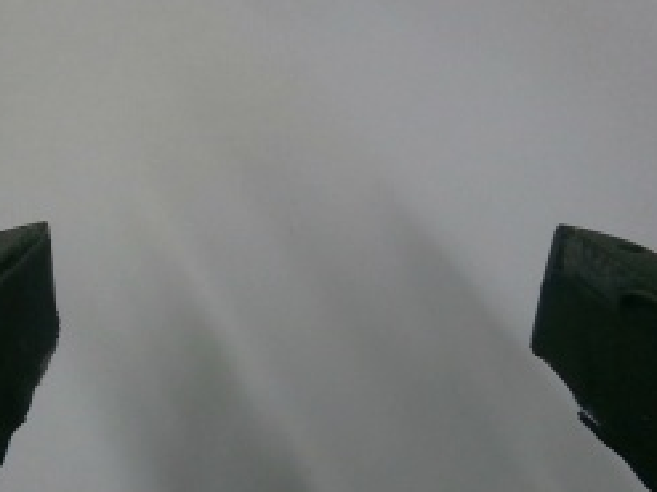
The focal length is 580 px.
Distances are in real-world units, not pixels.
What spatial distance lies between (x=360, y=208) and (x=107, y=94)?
106 mm

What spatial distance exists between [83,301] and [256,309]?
0.056 metres

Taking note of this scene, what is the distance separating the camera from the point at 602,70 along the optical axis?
0.834 ft

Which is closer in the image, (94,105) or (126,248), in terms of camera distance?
(126,248)

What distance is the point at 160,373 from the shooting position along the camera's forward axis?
17.2 centimetres

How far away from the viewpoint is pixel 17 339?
0.075m

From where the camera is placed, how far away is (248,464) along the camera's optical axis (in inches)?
6.53

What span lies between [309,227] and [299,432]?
0.067m

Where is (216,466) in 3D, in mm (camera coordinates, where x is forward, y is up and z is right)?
(164, -63, -32)

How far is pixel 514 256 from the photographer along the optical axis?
0.209 m

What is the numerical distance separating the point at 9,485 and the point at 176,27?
0.178 m

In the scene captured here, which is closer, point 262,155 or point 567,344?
point 567,344

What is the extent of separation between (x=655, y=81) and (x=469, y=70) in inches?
3.01

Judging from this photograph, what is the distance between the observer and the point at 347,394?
7.04 inches

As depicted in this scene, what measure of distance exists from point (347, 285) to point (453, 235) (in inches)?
1.69

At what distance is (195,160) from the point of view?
20.5 centimetres

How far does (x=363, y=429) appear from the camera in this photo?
6.91 inches

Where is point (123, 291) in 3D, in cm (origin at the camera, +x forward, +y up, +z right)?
(18.0, -1.5, -6.6)

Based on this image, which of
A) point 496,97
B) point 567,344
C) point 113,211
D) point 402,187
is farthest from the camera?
point 496,97

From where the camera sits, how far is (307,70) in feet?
0.757

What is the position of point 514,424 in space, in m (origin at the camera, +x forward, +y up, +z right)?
(0.184, -0.053, 0.054)

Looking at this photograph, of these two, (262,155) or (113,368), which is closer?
(113,368)

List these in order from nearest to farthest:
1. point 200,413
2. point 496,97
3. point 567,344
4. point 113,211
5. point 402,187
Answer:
1. point 567,344
2. point 200,413
3. point 113,211
4. point 402,187
5. point 496,97
